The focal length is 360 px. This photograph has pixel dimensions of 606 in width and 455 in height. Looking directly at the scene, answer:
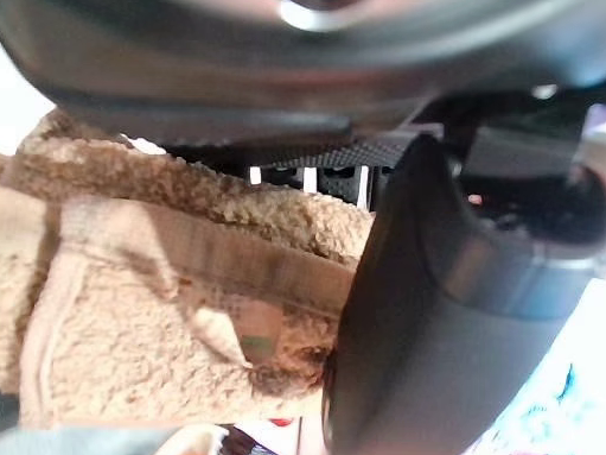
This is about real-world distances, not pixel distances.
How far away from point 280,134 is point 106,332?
0.059 m

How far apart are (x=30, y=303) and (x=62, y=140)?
3.8cm

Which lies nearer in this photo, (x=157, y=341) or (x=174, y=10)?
(x=174, y=10)

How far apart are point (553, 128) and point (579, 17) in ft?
0.049

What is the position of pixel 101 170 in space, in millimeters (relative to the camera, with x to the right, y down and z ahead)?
(-49, -14, 89)

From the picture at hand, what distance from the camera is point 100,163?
88 mm

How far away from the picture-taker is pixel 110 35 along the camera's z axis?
0.044 m

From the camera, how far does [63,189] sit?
8.5 cm

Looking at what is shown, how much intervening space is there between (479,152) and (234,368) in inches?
2.79

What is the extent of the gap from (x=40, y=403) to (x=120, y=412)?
17mm

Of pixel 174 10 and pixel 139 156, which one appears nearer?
pixel 174 10

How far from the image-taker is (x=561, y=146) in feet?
0.172

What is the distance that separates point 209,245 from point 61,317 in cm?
3.5

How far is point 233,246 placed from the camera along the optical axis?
0.085 metres

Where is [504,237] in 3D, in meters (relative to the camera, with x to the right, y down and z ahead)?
(0.028, 0.001, 0.050)

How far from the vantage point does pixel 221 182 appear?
0.296ft

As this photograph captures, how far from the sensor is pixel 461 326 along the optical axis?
5.5cm

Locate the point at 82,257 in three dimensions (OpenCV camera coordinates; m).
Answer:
(-0.048, 0.007, 0.077)

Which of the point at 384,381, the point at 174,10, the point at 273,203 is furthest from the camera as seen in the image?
the point at 273,203

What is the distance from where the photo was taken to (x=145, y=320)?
0.262ft

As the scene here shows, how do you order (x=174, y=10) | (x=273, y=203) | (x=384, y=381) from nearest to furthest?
(x=174, y=10) → (x=384, y=381) → (x=273, y=203)

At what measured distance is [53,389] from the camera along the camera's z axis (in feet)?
0.251
